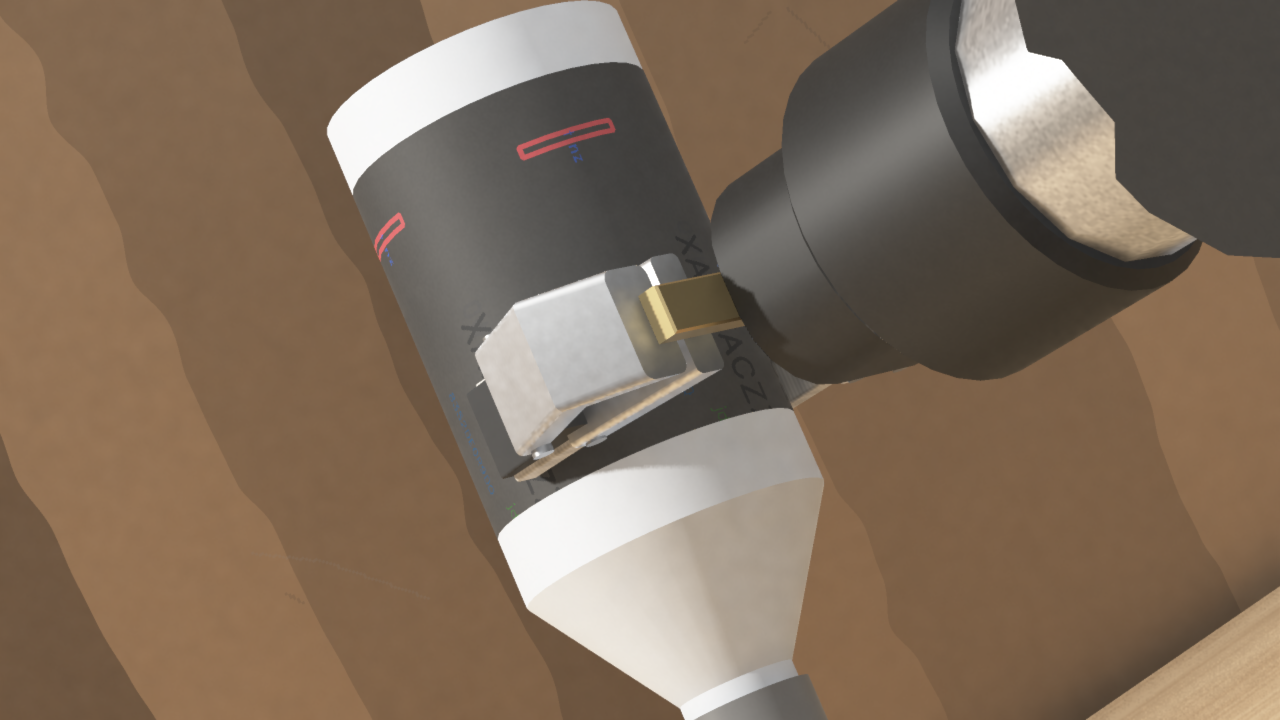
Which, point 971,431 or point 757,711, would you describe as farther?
point 971,431

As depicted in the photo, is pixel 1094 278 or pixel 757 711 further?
pixel 757 711

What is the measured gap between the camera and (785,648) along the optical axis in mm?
774

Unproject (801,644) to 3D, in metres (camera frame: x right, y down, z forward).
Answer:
(0.043, 0.076, 0.972)

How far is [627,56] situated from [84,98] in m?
0.15

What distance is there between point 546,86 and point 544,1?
0.490 feet

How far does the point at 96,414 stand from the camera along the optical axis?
0.88 meters

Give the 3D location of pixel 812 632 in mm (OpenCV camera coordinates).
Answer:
(46, 72, 973)

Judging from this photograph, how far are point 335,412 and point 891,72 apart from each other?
26.3 cm

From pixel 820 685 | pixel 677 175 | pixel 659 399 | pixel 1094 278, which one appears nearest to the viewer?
pixel 1094 278

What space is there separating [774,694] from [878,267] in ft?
0.39

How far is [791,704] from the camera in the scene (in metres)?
0.77

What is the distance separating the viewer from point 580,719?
3.100 ft

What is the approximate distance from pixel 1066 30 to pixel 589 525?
0.17m

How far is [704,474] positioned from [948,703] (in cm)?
25.9

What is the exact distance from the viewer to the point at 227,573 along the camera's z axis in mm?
897

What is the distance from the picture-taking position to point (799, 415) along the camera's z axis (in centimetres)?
96.4

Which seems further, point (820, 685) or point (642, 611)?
point (820, 685)

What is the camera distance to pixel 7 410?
86.8 cm

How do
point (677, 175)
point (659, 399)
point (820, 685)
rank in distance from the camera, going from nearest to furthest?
point (659, 399), point (677, 175), point (820, 685)

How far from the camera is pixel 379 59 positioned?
2.953ft

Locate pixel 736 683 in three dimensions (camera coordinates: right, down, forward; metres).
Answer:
(0.020, 0.068, 0.767)

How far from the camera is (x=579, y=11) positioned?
78.5cm
